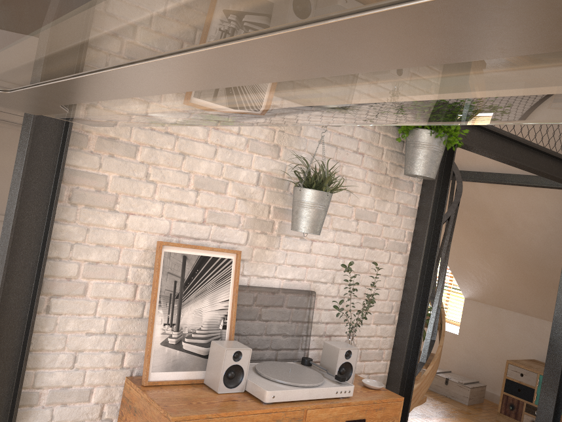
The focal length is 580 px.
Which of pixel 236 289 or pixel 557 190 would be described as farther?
pixel 557 190

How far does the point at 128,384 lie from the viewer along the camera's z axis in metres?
2.39

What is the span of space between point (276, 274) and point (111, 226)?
88 cm

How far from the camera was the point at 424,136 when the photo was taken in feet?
10.0

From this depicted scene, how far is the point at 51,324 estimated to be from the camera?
2.24 m

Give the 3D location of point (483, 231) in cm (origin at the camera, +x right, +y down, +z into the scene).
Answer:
(211, 21, 602)

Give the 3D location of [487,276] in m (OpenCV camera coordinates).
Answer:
(2.34, 0.74, 6.56)

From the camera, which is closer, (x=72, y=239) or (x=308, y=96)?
(x=308, y=96)

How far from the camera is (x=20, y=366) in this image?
2130mm

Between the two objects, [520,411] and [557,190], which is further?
[520,411]

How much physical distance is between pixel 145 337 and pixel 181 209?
56 cm

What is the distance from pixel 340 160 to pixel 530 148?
1738 millimetres

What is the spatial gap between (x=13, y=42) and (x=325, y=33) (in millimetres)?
218

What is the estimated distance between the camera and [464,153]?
538cm

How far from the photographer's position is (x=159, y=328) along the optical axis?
241cm

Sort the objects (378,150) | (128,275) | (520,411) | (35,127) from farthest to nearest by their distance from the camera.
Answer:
(520,411) → (378,150) → (128,275) → (35,127)

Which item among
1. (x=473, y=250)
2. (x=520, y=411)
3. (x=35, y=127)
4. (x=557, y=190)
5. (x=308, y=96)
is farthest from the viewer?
(x=473, y=250)

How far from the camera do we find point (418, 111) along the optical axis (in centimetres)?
32

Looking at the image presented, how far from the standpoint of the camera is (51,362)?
2262 millimetres

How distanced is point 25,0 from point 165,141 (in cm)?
223

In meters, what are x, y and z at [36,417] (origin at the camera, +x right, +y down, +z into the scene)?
(-0.94, 0.79, 2.25)

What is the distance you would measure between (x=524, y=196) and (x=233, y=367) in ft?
12.4

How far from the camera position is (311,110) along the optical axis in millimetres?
380
